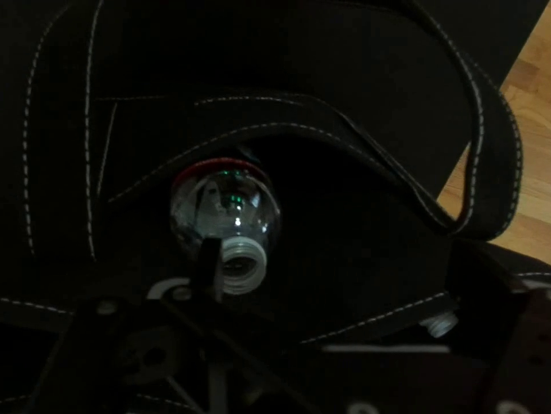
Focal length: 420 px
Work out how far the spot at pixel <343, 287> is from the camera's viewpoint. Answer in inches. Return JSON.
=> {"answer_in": 9.2}
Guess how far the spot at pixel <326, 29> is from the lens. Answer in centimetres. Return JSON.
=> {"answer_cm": 43.0}
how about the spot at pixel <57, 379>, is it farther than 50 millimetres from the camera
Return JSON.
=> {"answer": true}
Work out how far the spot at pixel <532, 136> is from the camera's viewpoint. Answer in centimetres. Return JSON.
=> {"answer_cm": 107.2}
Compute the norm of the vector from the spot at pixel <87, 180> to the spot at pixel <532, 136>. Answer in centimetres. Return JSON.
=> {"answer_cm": 115.3}
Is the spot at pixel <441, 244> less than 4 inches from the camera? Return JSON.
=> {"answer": false}
